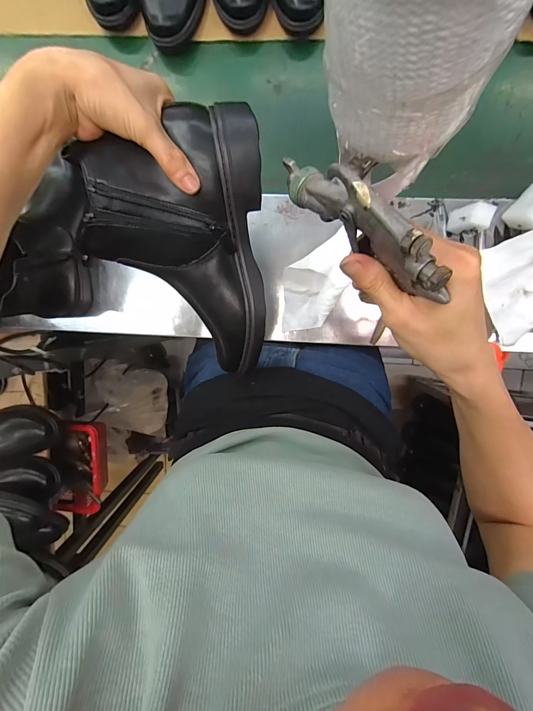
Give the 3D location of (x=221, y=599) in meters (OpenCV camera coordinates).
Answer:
(-0.023, 0.125, 0.168)

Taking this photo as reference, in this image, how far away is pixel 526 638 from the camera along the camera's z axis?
168 mm

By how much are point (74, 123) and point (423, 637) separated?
15.65 inches

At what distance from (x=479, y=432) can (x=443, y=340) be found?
10.0 cm

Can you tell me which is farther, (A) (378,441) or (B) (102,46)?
(B) (102,46)

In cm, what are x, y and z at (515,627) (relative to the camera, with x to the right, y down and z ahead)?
(13.1, 14.3, 17.3)

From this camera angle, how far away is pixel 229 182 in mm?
287

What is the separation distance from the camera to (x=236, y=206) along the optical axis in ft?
0.985

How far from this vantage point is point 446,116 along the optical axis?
0.510 feet

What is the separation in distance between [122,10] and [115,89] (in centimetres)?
41.4

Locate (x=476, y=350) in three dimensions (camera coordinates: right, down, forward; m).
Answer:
(0.139, -0.003, 0.218)

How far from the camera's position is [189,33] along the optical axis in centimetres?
49.6

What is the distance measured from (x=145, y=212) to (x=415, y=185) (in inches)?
18.14

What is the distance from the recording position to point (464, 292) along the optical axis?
196mm

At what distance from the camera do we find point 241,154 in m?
0.276

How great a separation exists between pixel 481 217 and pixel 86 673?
58.8 centimetres

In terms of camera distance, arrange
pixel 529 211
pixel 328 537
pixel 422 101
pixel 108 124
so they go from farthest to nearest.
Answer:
1. pixel 529 211
2. pixel 108 124
3. pixel 328 537
4. pixel 422 101

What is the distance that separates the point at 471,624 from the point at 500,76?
0.701m

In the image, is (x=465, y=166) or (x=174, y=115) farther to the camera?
(x=465, y=166)

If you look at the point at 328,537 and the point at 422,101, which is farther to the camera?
the point at 328,537

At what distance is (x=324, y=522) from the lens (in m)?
0.223

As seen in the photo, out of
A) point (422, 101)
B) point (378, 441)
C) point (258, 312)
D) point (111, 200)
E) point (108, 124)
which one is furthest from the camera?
point (378, 441)

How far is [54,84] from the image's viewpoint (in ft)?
0.730
